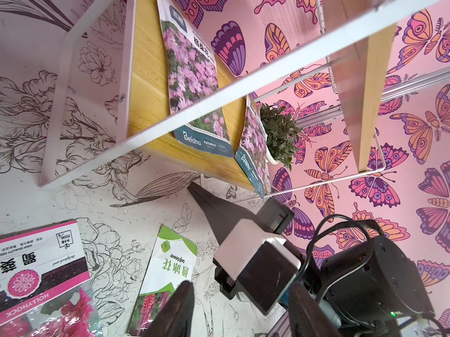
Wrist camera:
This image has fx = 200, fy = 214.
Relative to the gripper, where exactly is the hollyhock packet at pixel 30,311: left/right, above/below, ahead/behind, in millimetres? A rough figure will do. left: 210, down: 113, forward: 61
